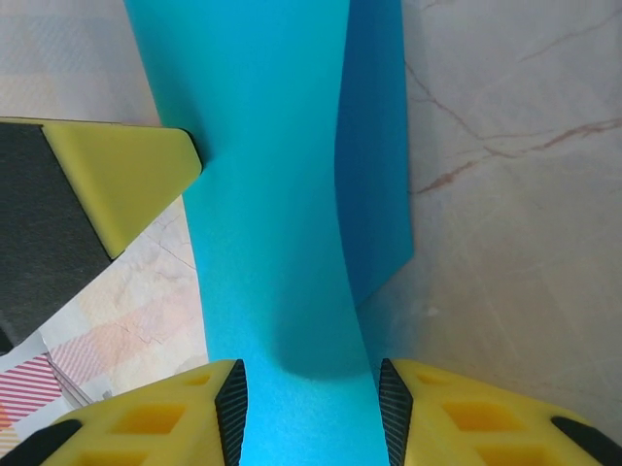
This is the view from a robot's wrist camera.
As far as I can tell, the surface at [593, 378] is 6.9 cm from the camera.
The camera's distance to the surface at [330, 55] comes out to 8.1 cm.
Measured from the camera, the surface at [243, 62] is 9.8 cm away.
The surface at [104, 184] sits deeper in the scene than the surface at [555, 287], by 2.6 cm.
